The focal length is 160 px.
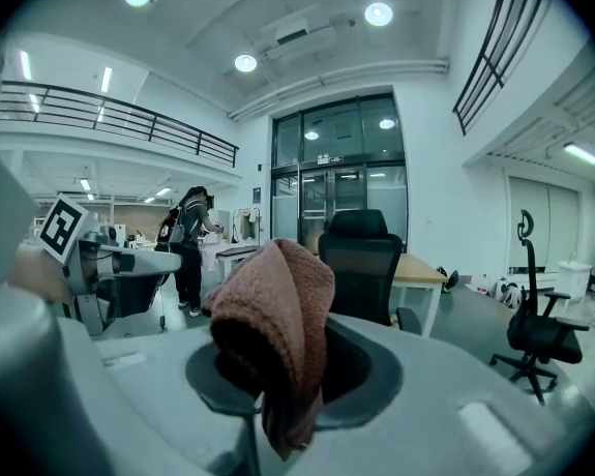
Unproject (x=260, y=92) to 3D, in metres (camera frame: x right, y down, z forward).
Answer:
(-1.069, -4.189, 3.517)

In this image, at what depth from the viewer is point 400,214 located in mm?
2859

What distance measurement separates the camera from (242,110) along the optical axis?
374.2 centimetres

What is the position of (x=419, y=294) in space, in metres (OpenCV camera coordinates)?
(1.916, 0.886, 2.037)

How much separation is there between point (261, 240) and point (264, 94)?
408.7 cm

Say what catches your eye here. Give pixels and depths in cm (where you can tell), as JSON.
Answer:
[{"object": "chair", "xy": [363, 263], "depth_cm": 85.5}, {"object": "cloth", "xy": [275, 315]}]

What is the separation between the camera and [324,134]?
3498mm

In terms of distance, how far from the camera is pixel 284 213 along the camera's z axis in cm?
406.0

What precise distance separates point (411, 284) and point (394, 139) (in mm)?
3479

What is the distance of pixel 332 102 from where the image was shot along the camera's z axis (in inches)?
129.28

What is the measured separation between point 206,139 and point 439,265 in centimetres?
597.8

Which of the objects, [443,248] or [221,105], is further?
[221,105]

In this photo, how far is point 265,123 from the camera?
12.624 feet

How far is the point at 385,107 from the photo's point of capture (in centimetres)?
278.5

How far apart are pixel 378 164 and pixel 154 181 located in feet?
19.414

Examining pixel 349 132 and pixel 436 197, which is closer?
pixel 436 197

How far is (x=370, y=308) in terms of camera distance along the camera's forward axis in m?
0.795

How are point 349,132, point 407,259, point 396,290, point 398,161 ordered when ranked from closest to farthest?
point 407,259 < point 396,290 < point 398,161 < point 349,132
